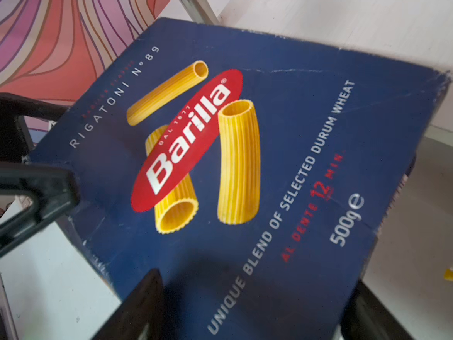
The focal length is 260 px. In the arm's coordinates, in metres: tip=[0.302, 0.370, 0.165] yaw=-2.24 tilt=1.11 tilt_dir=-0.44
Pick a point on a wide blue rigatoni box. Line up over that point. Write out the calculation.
Wide blue rigatoni box: pixel (237, 141)
Spot straight below the gripper: (241, 282)
Error right in the image ≈ 0.002 m
Error up in the image ≈ 0.052 m
Image right, in the arm's axes = (cos(yaw), sin(yaw)) = (cos(-2.24), sin(-2.24)) = (-0.620, -0.784)
Image up, in the arm's axes = (-sin(yaw), cos(yaw)) = (0.784, -0.620)
Move = error right · image right + error up · image up = 0.002 · (-0.620, -0.784) + 0.052 · (0.784, -0.620) = (0.040, -0.034) m
Target = tip + move = (0.302, 0.370) + (0.040, -0.034) = (0.342, 0.336) m
Distance to move = √(0.040² + (-0.034)²) = 0.052 m
Already lined up (within 0.02 m)? 0.052 ≥ 0.02, so no
